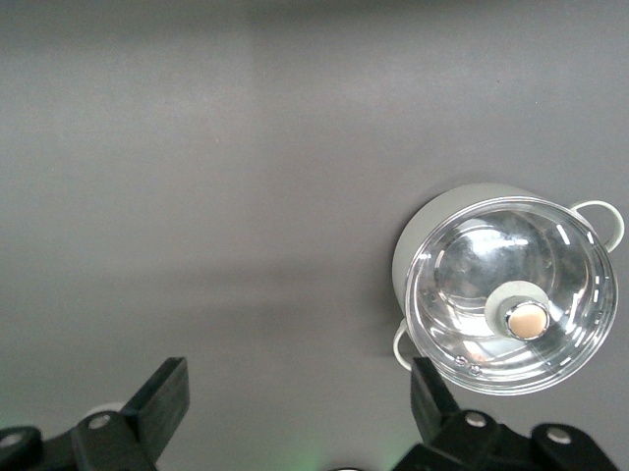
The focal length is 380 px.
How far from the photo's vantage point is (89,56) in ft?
1.800

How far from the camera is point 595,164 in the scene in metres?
0.528

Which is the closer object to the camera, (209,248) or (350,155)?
(350,155)

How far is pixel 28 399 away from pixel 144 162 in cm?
50.9

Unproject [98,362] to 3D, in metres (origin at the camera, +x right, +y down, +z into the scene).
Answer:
(-0.388, 0.223, 0.669)

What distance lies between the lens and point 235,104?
21.61 inches

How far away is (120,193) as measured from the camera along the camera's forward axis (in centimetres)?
59.4

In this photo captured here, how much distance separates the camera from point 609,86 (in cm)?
50.4

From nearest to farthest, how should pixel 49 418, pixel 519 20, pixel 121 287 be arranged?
pixel 519 20
pixel 121 287
pixel 49 418

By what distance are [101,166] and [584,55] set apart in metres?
0.706

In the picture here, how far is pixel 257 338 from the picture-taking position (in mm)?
632

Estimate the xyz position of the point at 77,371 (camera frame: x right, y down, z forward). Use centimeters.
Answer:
(-43.1, 24.2, 67.7)

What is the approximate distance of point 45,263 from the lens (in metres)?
0.631

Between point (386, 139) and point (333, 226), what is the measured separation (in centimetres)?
14.8

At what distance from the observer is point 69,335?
2.166 feet

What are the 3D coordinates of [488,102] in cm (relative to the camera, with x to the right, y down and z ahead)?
(23.7, -18.6, 52.2)

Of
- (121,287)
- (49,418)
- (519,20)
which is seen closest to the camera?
(519,20)

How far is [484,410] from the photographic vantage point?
630mm

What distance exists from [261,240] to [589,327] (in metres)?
0.454

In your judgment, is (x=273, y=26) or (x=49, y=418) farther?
(x=49, y=418)

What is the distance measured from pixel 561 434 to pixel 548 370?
1.491 ft

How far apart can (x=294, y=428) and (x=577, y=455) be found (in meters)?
0.655

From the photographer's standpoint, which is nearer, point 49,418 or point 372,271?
point 372,271
